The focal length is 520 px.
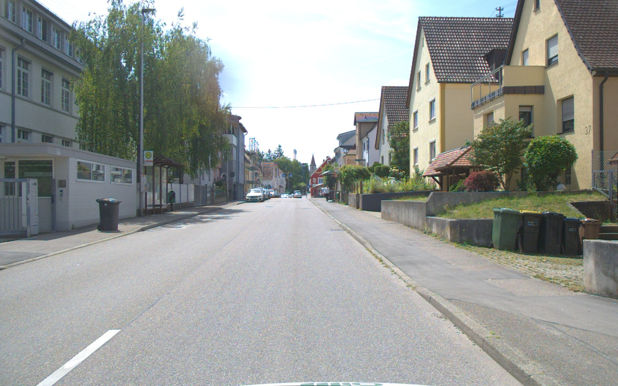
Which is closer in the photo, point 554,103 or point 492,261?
point 492,261

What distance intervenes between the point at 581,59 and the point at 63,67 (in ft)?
86.1

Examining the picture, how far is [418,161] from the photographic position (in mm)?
40634

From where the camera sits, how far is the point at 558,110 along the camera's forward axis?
852 inches

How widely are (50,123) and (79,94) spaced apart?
13.2 ft

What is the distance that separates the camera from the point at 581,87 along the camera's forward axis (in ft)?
64.9

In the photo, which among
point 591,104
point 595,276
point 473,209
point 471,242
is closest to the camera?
point 595,276

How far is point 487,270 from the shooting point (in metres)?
8.89

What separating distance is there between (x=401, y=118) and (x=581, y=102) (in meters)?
29.2

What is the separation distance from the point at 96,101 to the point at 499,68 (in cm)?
2010

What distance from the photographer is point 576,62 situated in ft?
66.0

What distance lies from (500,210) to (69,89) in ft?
89.6

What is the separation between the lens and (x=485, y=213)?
1459 centimetres

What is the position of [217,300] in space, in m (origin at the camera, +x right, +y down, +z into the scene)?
(-1.28, 1.39, 6.86)

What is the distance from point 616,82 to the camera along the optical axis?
62.6ft

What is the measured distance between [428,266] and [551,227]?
5.85 m

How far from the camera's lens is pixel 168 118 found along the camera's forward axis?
2758 cm

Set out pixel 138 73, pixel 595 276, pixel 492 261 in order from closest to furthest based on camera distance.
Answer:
pixel 595 276, pixel 492 261, pixel 138 73

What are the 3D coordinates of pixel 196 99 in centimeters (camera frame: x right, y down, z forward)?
(-680, -497, 3012)

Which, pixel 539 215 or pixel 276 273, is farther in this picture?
pixel 539 215

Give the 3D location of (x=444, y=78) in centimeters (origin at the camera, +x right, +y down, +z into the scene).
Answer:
(871, -706, 3467)

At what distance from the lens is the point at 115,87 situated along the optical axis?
83.6 ft
